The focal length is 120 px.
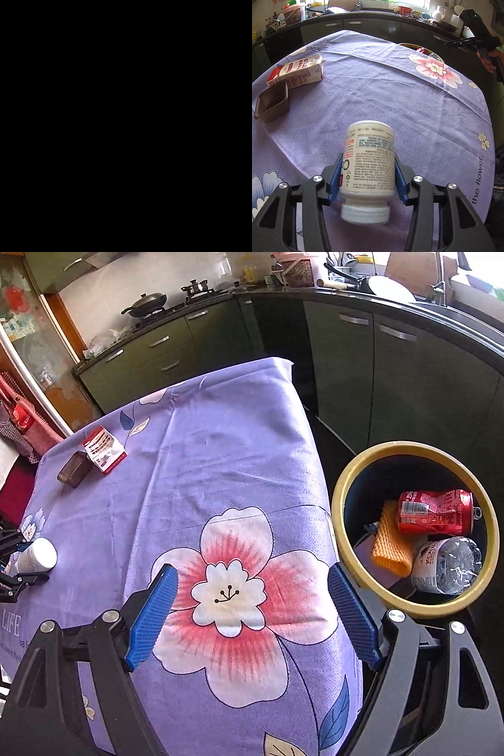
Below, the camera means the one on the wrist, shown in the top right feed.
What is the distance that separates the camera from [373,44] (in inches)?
12.30

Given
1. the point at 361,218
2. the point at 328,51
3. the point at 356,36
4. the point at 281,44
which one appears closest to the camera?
the point at 361,218

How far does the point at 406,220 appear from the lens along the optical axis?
93 millimetres

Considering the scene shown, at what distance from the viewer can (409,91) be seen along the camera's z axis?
0.641 ft

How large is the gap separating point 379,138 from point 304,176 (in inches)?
3.67

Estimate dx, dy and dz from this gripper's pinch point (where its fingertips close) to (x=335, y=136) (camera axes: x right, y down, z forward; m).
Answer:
(-0.039, -0.023, 0.007)

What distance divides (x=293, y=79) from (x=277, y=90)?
0.117 ft

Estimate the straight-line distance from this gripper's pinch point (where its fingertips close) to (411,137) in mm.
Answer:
61

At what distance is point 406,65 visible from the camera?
24.9 centimetres

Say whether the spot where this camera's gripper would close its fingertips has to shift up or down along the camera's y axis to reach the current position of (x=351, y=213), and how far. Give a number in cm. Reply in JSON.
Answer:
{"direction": "down", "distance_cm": 2.4}

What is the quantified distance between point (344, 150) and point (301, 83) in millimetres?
174

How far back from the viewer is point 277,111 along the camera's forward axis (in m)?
0.130

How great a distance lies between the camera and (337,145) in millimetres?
131

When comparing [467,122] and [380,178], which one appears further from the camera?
[467,122]

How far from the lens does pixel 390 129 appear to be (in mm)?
104

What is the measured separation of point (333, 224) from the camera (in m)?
0.083

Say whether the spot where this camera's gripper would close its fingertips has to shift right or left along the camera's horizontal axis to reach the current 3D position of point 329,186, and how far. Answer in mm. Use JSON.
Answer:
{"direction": "left", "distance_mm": 21}

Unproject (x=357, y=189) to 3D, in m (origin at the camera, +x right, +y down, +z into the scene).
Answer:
(-0.013, 0.042, 0.071)

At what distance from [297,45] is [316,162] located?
118.1 cm

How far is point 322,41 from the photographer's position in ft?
0.907

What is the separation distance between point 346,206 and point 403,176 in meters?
0.048

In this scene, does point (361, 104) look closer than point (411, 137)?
No

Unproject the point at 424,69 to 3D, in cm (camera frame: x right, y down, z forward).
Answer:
(11.6, -13.7, 25.2)

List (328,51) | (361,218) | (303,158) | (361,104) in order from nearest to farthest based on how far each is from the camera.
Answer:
(361,218)
(303,158)
(361,104)
(328,51)

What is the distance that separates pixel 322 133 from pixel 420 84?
19.2 centimetres

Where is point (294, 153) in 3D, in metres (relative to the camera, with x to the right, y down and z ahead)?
(-0.101, 0.034, 0.116)

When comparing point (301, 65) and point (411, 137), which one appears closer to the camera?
point (411, 137)
